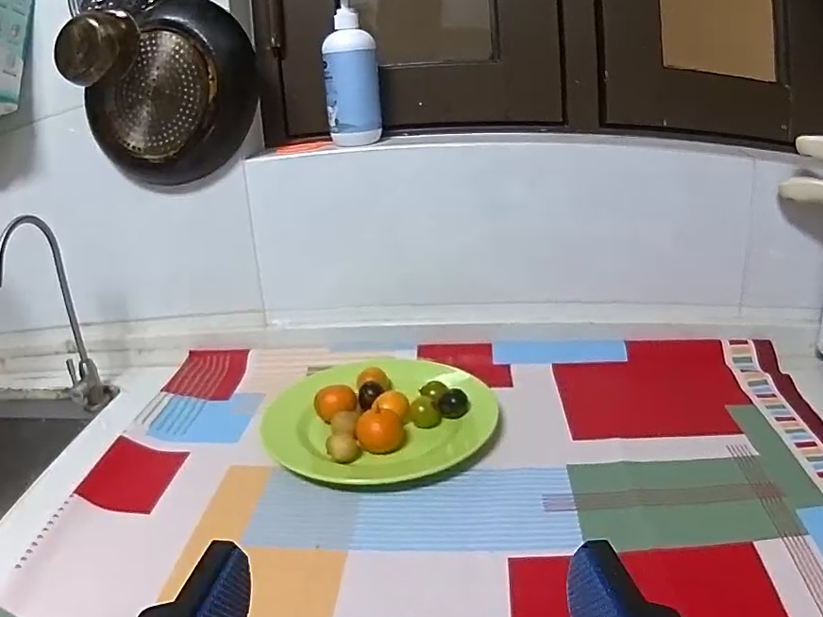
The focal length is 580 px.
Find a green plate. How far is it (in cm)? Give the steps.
Pixel: (293, 429)
Opposite edges: (261, 426), (498, 418)
Size in pixels = √((498 - 261)² + (426 - 418)²) = 237 px
True size ≈ 21.8 cm
Depth = focal length · true size / size in pixels = 580 · 21.8 / 237 = 53.4 cm
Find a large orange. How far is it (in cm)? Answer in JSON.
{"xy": [381, 434], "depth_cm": 49.1}
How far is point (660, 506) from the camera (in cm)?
41.8
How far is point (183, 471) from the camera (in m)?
0.50
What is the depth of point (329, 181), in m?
0.61
